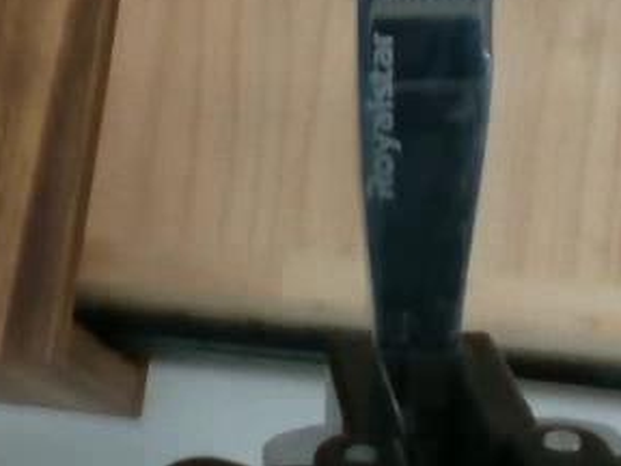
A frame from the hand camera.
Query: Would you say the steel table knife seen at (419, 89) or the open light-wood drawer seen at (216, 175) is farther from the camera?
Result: open light-wood drawer
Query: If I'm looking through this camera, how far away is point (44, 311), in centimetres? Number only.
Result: 37.3
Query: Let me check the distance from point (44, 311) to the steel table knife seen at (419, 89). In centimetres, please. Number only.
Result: 22.2
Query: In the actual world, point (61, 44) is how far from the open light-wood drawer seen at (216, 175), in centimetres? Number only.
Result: 11.4
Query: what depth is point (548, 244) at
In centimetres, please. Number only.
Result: 47.8
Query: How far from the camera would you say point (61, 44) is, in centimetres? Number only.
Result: 38.9
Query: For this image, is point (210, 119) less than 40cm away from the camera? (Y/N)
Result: N
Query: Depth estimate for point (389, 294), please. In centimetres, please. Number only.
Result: 19.0
